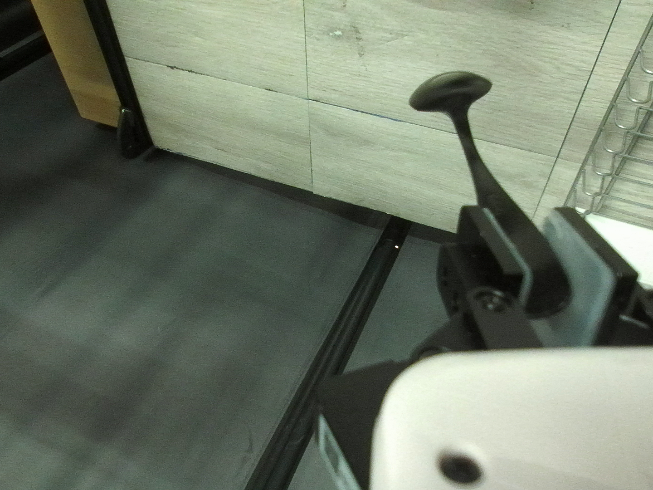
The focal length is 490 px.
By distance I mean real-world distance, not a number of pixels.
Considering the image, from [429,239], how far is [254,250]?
0.899ft

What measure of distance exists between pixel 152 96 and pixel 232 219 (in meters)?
0.224

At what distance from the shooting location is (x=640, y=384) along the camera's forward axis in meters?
0.076

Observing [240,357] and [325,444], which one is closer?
[325,444]

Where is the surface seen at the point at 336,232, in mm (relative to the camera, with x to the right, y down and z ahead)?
(17, -21, 799)

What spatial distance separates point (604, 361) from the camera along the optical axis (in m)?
0.080

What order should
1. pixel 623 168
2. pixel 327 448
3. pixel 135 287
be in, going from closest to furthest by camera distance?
1. pixel 327 448
2. pixel 623 168
3. pixel 135 287

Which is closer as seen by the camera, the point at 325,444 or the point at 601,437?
the point at 601,437

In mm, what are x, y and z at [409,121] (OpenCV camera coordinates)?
(100, -149, 591)

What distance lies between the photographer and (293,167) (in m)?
0.727

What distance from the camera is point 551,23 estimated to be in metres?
0.457

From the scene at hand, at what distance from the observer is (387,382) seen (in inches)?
3.71

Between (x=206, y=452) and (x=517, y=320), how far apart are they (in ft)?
1.738

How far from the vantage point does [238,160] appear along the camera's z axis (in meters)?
0.770

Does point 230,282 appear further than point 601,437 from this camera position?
Yes

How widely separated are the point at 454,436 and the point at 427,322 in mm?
612

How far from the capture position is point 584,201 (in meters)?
0.566

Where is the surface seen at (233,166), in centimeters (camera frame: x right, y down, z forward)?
(-14.9, -12.6, 78.5)

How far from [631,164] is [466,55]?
20.7cm

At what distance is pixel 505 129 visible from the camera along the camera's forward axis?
547 mm

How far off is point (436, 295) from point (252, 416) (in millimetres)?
300

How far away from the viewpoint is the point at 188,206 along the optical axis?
2.654 feet

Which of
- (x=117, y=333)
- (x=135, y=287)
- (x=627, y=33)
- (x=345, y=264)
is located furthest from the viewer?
(x=345, y=264)
